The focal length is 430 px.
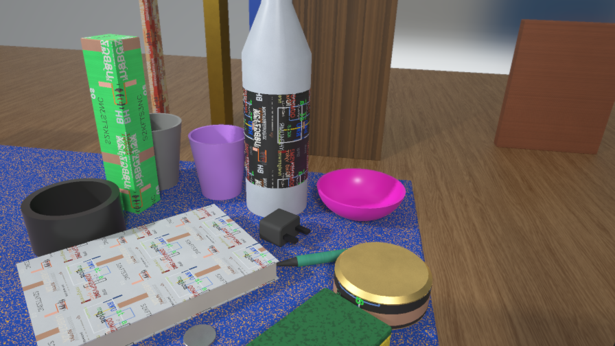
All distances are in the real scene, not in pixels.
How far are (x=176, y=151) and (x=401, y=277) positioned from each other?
0.34 m

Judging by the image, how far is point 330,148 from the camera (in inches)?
95.16

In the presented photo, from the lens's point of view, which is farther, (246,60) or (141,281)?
(246,60)

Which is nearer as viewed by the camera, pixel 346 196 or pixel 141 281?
pixel 141 281

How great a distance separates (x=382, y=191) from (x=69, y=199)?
37.0 centimetres

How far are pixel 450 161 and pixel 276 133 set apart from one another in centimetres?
212.8

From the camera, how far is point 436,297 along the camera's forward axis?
140.3 centimetres

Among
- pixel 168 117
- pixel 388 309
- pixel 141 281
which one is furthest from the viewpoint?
pixel 168 117

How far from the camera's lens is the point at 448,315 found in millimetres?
1331

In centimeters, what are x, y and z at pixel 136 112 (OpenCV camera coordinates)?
(-18.9, -6.6, 48.0)

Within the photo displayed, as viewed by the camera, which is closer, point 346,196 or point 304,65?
point 304,65

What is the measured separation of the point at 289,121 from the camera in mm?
469

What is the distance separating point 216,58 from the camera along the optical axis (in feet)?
8.22

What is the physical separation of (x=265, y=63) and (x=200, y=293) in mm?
230

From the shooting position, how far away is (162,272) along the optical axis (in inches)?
15.19

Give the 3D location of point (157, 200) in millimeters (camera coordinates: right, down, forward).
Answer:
(-187, 34, 542)

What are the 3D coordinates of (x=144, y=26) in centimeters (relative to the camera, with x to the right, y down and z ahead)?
(-78.1, -70.2, 208.1)

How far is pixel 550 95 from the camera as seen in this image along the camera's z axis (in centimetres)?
248.7

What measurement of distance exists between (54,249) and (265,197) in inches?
8.62

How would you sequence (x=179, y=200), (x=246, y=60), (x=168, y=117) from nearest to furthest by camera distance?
(x=246, y=60) → (x=179, y=200) → (x=168, y=117)

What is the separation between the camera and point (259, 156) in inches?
19.17

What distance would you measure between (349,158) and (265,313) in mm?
2082

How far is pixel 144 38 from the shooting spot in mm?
2106
